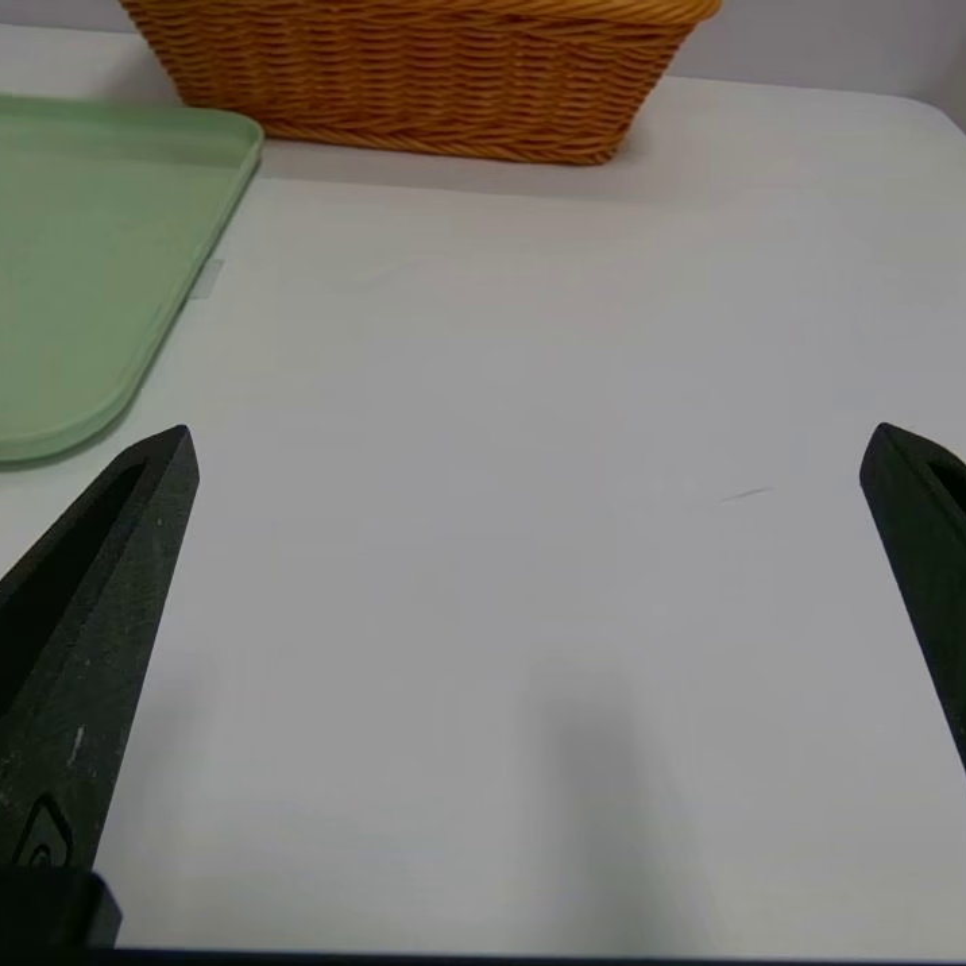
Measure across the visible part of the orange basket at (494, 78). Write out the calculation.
Actual span ≈ 23.6 cm
Opposite edges: (174, 82), (656, 82)
Apparent span = 656 - 174 = 482 px
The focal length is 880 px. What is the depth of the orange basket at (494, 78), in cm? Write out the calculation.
Distance = focal length × actual span / apparent span = 880 × 23.6 / 482 = 43.1 cm
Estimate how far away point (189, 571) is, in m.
0.234
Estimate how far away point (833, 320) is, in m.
0.348
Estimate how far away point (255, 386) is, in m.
0.294
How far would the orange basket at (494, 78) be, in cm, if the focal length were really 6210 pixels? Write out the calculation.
Distance = focal length × actual span / apparent span = 6210 × 23.6 / 482 = 304.1 cm
